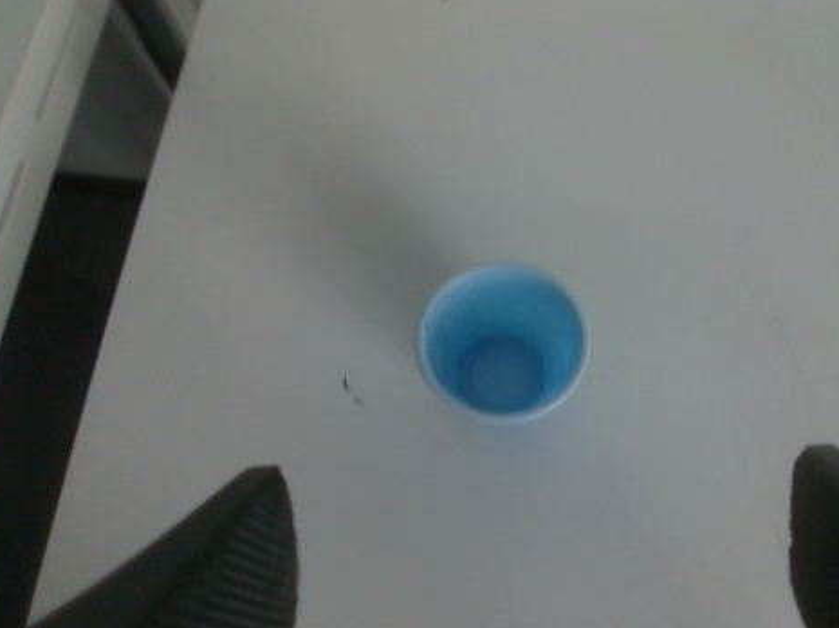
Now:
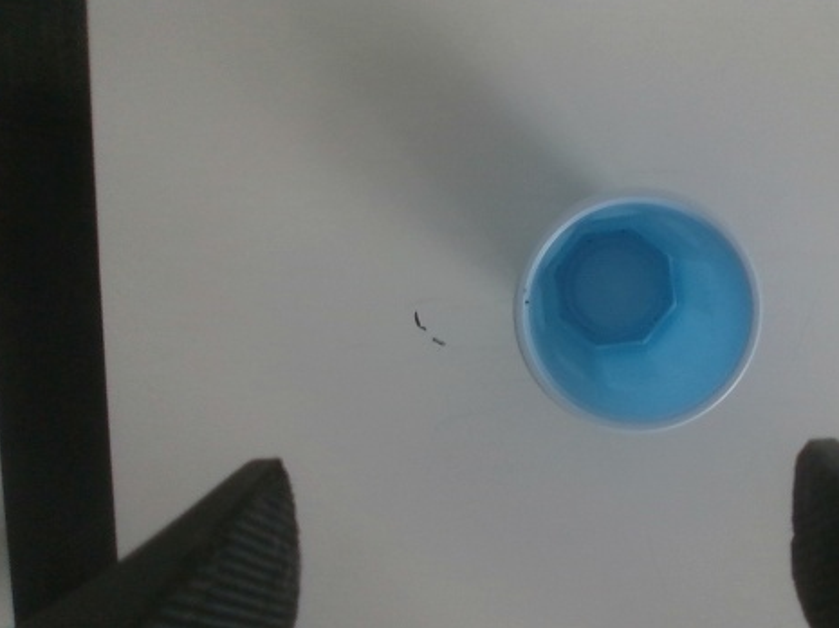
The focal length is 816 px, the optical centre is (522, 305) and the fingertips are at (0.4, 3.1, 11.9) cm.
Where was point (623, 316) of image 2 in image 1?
[504, 397]
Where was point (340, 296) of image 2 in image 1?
[288, 360]
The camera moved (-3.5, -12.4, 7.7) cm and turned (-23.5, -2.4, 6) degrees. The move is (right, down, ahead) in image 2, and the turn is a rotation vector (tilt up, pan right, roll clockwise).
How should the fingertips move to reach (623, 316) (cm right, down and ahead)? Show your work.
Same point in image 1: (504, 397)
Lens distortion: small
Corrected for the turn = (504, 397) rotated by (23.5, 2.4, -6) degrees = (530, 55)
Disparity in y = 55 − 316 = -261 px
Pixels from centre = 55 − 305 = -250 px
Depth = (focal length × move down − pixels from centre × move ahead) / disparity = (816 × (-12.4) − (-250) × 7.7) / (-261) = (-10118.4 − (-1925)) / (-261) = -8193.4 / (-261) = 31.4 cm
Right of the camera = (x − centre x) × depth / focal length = (623 − 522) × 31.4 / 816 = 3.9 cm
Down from the camera = (y − centre y) × depth / focal length = (316 − 305) × 31.4 / 816 = 0.4 cm
Offset = (right, down, depth) − fingertips = (3.9, 0.4, 31.4) − (0.4, 3.1, 11.9) = (3.5, -2.7, 19.5) cm
If I closed now, would that point be between the fingertips? no
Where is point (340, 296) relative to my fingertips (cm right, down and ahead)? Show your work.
Same point in image 1: (288, 360)
Lens distortion: small
Corrected for the turn = (288, 360) rotated by (23.5, 2.4, -6) degrees = (303, 40)
Disparity in y = 40 − 296 = -256 px
Pixels from centre = 40 − 305 = -265 px
Depth = (focal length × move down − pixels from centre × move ahead) / disparity = (816 × (-12.4) − (-265) × 7.7) / (-256) = (-10118.4 − (-2040.5)) / (-256) = -8077.9 / (-256) = 31.6 cm
Right of the camera = (x − centre x) × depth / focal length = (340 − 522) × 31.6 / 816 = -7.0 cm
Down from the camera = (y − centre y) × depth / focal length = (296 − 305) × 31.6 / 816 = -0.3 cm
Offset = (right, down, depth) − fingertips = (-7.0, -0.3, 31.6) − (0.4, 3.1, 11.9) = (-7.4, -3.4, 19.7) cm
If I closed now, would that point be between the fingertips? no
